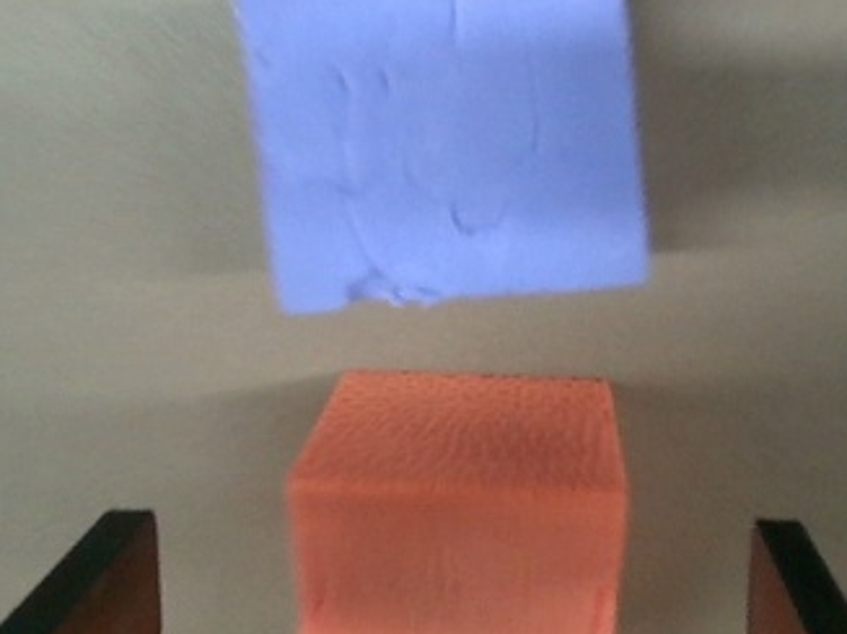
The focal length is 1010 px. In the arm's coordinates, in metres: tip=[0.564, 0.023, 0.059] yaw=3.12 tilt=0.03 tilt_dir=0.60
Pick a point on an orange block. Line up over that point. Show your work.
Orange block: at (454, 495)
Going straight down, the gripper lands at: (459, 552)
Gap right in the image ≈ 0.000 m
Gap up in the image ≈ 0.010 m
Image right, in the arm's axes = (cos(yaw), sin(yaw)) = (cos(3.12), sin(3.12)) = (-1.000, 0.022)
Image up, in the arm's axes = (-sin(yaw), cos(yaw)) = (-0.022, -1.000)
Move = gap right × image right + gap up × image up = 0.000 × (-1.000, 0.022) + 0.010 × (-0.022, -1.000) = (0.000, -0.010) m
Target = tip + move = (0.564, 0.023) + (0.000, -0.010) = (0.564, 0.013) m
Distance to move = √(0.000² + (-0.010)²) = 0.010 m
Lined up before the move (within 0.02 m)? 0.010 < 0.02, so yes
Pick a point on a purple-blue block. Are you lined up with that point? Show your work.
Purple-blue block: at (444, 112)
Going straight down, the gripper lands at: (459, 552)
Gap right in the image ≈ 0.000 m
Gap up in the image ≈ 0.075 m
Image right, in the arm's axes = (cos(yaw), sin(yaw)) = (cos(3.12), sin(3.12)) = (-1.000, 0.022)
Image up, in the arm's axes = (-sin(yaw), cos(yaw)) = (-0.022, -1.000)
Move = gap right × image right + gap up × image up = 0.000 × (-1.000, 0.022) + 0.075 × (-0.022, -1.000) = (-0.002, -0.075) m
Target = tip + move = (0.564, 0.023) + (-0.002, -0.075) = (0.562, -0.052) m
Distance to move = √((-0.002)² + (-0.075)²) = 0.075 m
Lined up (within 0.02 m)? 0.075 ≥ 0.02, so no
